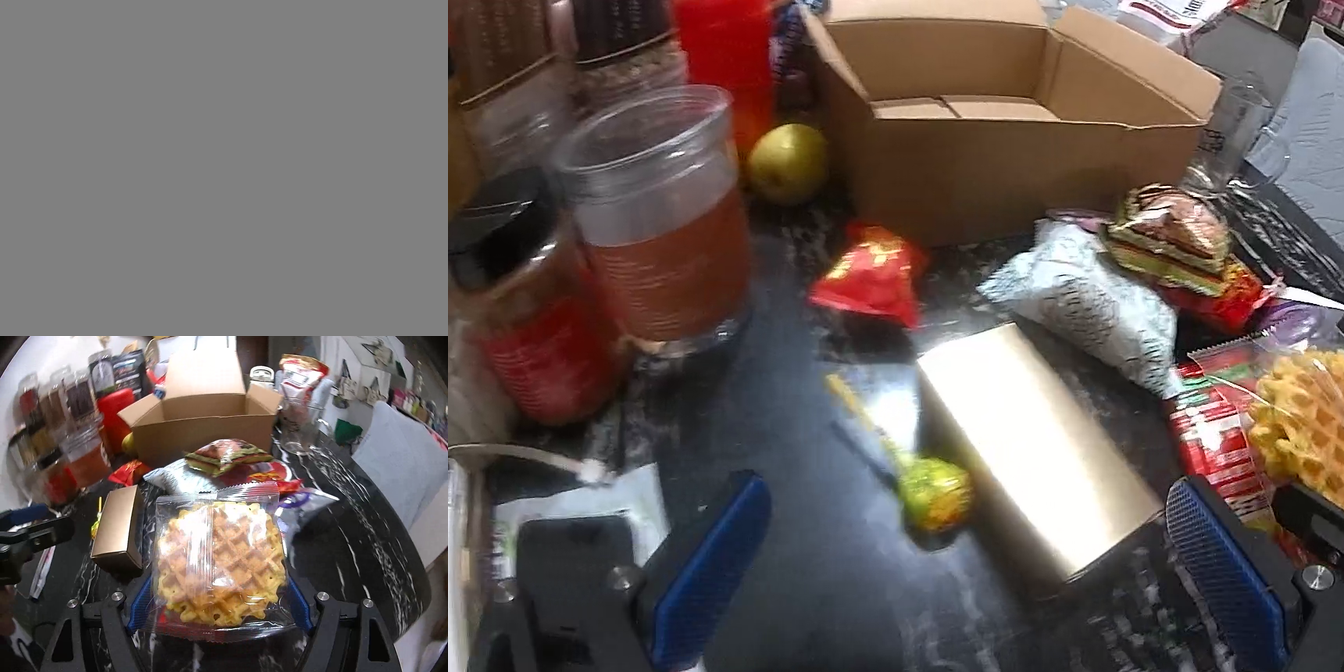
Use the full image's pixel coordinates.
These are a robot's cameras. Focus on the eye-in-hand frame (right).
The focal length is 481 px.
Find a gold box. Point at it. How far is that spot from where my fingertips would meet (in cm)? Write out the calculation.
Where the fingertips would meet: at (964, 459), depth ≈ 13.1 cm
Gold box: at (1038, 448), depth ≈ 16.4 cm
Ahead = object depth − fingertip depth = 16.4 − 13.1 = 3.3 cm
Right of the fingertips ≈ 2.6 cm
Down from the fingertips ≈ 0.5 cm
Total distance = √(ahead² + right² + down²) = √(3.3² + 2.6² + 0.5²) = 4.2 cm
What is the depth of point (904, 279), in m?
0.23
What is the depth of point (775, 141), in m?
0.26
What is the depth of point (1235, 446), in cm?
19.8
